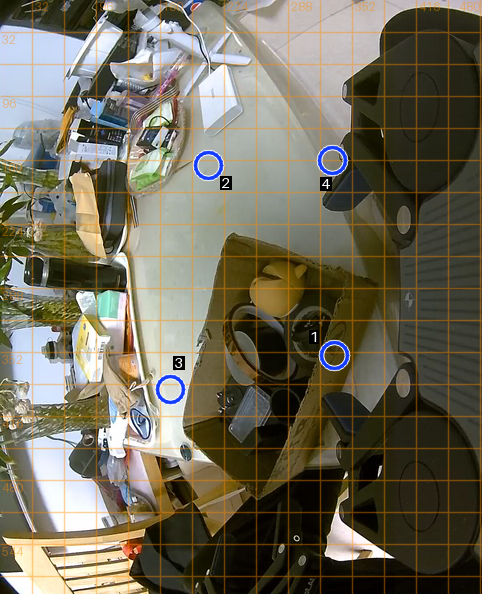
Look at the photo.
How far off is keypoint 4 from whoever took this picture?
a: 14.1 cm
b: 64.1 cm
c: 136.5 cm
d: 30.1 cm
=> d
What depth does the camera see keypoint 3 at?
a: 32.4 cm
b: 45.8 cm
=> b
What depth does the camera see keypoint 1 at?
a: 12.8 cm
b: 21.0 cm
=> b
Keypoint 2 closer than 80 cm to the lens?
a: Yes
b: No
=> a
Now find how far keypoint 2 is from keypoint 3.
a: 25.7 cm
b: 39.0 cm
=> b
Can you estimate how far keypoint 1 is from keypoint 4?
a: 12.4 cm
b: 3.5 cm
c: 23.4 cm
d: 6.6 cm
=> c
